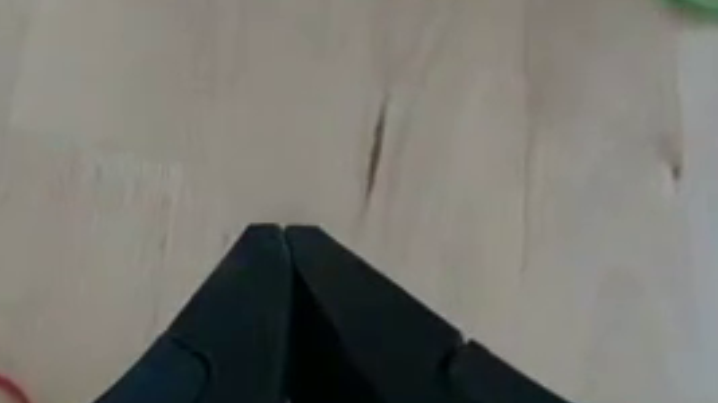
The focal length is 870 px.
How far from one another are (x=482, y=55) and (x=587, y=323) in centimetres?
7.8

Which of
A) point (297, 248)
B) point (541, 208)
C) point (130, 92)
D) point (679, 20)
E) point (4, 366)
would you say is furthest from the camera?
point (679, 20)

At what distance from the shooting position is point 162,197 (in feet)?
0.713

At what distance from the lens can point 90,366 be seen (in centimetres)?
20.2

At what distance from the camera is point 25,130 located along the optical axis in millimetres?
210

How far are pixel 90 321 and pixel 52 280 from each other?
0.013m

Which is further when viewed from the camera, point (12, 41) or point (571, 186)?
point (571, 186)

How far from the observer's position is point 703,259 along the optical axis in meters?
0.264

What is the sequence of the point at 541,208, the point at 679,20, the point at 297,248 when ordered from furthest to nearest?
the point at 679,20 > the point at 541,208 > the point at 297,248

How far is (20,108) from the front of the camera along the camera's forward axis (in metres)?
0.210

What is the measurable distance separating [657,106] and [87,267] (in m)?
0.170

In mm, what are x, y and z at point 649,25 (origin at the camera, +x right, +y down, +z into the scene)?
(85, -53, 279)

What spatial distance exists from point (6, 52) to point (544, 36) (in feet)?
0.505

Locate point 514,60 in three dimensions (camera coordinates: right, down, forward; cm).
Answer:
(4.3, -4.1, 26.1)

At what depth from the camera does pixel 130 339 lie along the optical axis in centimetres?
20.6

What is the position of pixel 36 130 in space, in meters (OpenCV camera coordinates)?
(-0.082, -0.018, 0.211)

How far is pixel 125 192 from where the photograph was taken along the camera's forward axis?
215 millimetres

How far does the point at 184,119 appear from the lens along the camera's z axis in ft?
0.736

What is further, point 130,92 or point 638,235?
point 638,235

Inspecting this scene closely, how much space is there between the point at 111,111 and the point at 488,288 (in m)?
0.108

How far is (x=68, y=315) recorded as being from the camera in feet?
0.665

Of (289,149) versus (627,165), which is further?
(627,165)

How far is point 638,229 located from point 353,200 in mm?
81
